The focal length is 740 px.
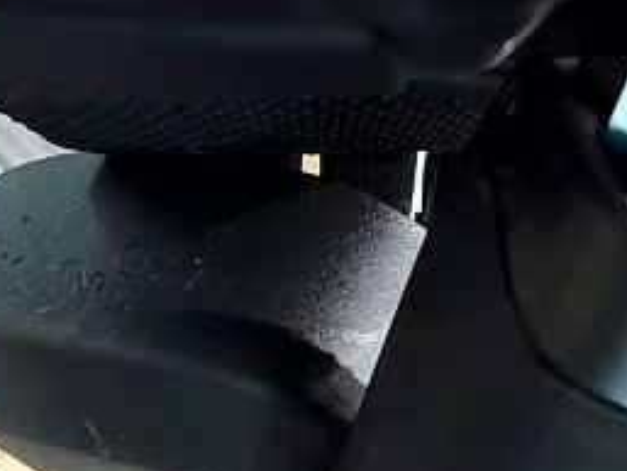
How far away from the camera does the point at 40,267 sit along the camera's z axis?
100mm

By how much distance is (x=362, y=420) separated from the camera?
7.3cm

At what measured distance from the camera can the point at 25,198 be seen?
11.5 cm

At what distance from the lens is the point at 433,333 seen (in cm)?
6.4

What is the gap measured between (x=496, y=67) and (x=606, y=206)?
1.4 centimetres

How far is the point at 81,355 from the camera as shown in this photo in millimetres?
87

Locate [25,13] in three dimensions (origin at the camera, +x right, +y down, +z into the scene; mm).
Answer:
(-20, -15, 53)

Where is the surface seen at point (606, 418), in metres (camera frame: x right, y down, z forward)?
(0.021, 0.013, 0.053)

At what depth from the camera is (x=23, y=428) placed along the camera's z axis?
9.9 cm

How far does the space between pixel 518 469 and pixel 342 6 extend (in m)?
0.04

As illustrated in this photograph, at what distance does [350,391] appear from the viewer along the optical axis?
79 millimetres

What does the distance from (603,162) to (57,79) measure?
0.04 metres

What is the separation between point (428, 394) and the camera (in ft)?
0.21

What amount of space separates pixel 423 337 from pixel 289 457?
0.087 feet

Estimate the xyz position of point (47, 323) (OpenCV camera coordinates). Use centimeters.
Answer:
(-3.3, 1.1, 9.1)

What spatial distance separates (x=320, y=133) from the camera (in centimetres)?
8.0
